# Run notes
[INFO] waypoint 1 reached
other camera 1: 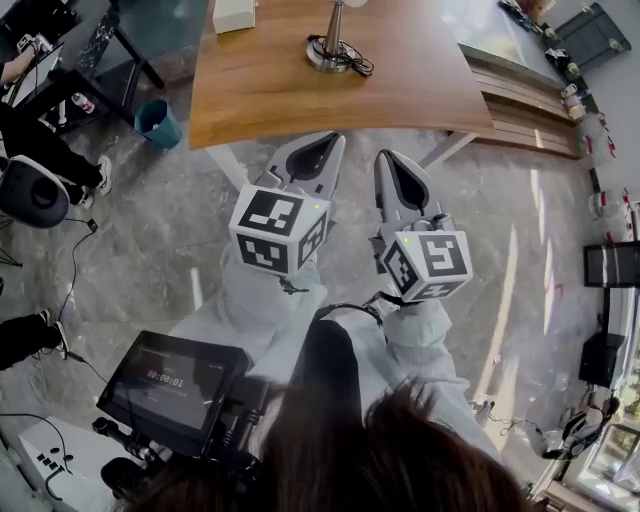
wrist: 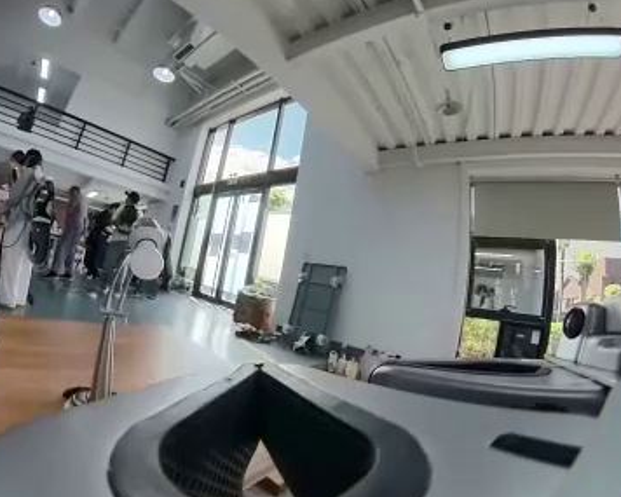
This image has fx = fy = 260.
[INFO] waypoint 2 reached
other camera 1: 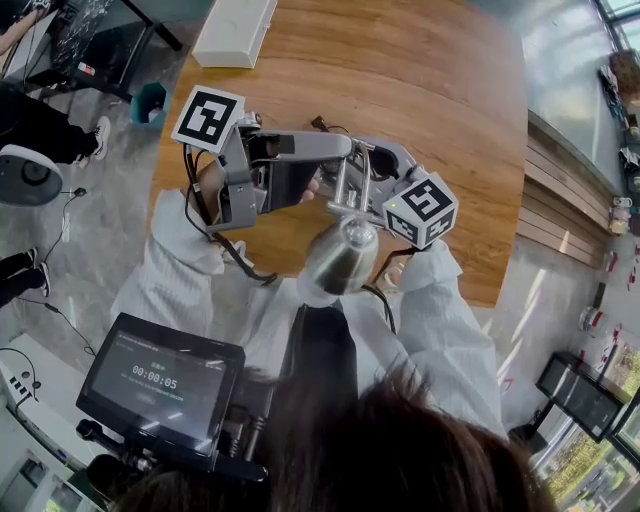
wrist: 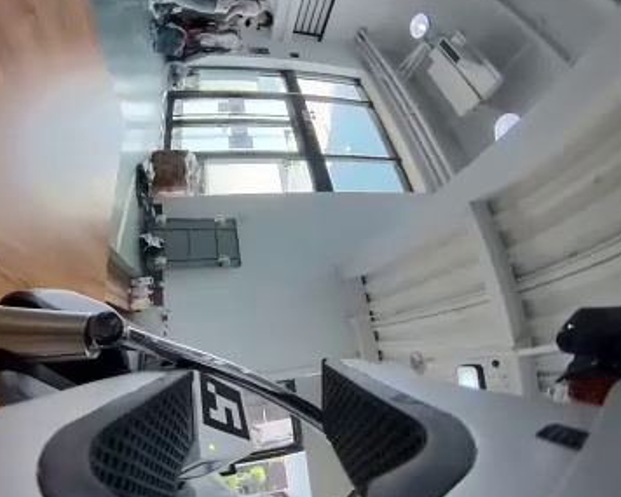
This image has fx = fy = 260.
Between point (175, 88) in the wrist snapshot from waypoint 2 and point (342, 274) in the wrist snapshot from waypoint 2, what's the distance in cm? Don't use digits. Four hundred sixty-five centimetres
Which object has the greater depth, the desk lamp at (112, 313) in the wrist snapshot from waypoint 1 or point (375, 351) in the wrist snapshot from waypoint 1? Point (375, 351) in the wrist snapshot from waypoint 1
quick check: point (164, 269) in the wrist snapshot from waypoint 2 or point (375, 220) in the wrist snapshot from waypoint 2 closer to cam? Point (164, 269) in the wrist snapshot from waypoint 2
